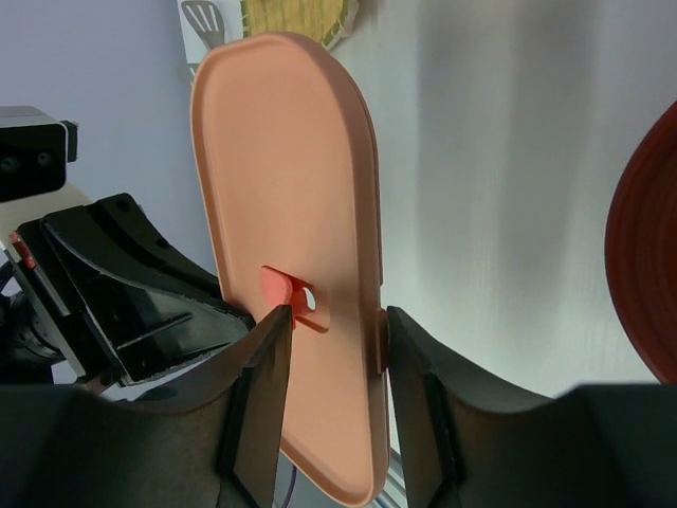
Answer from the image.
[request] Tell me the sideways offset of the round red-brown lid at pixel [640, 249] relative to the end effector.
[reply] 9.1 cm to the right.
